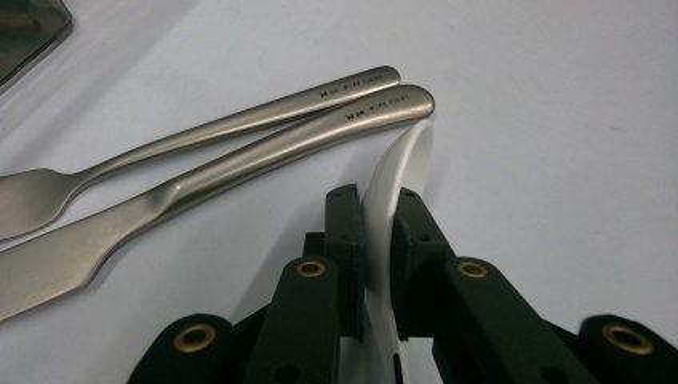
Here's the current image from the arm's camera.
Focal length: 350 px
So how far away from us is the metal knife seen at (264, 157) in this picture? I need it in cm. ~12.7 centimeters
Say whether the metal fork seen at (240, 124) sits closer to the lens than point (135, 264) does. No
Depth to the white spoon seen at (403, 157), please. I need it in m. ~0.095 meters
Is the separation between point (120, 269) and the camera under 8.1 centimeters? No
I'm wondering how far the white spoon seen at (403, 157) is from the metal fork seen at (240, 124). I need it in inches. ~2.7 inches
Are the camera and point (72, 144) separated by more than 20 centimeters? No
